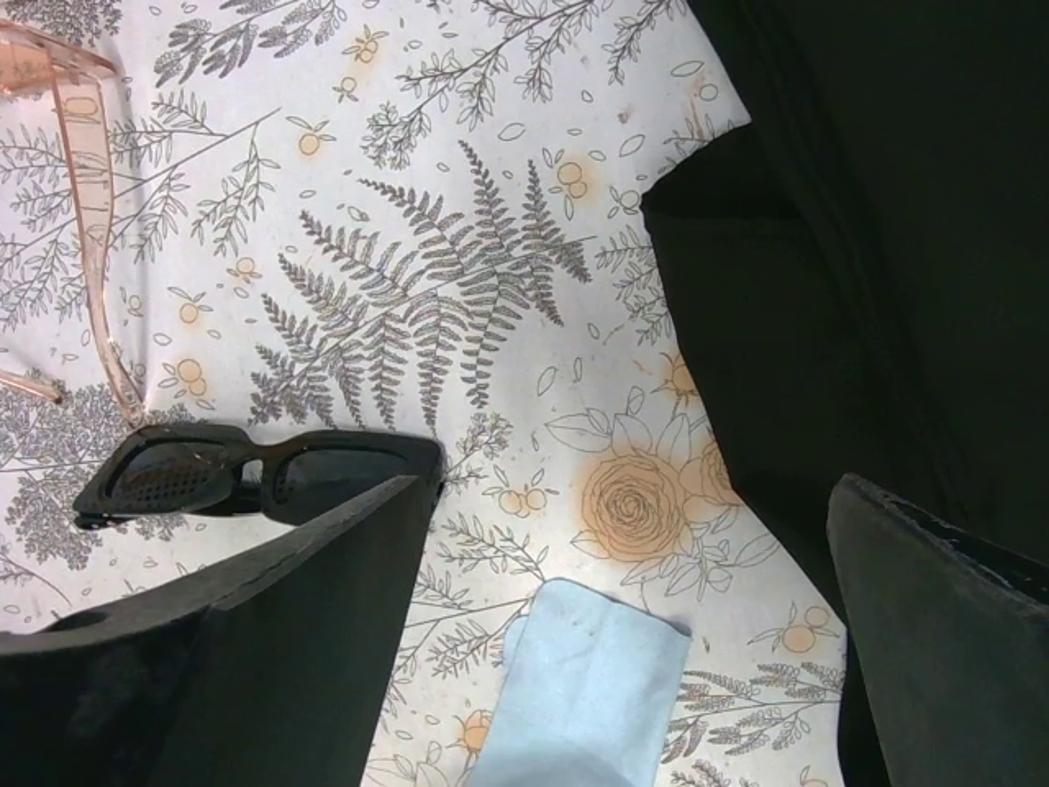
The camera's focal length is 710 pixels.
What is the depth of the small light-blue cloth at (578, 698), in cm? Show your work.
Physical size ≈ 6.6 cm
Edges: (505, 680), (667, 721)
Size in pixels = √((667 − 505)² + (721 − 680)²) = 167 px
Distance from the camera = focal length × physical size ÷ size in pixels = 710 × 6.6 ÷ 167 = 28.1 cm
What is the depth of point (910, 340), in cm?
22.0
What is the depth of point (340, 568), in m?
0.106
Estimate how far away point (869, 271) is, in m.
0.222
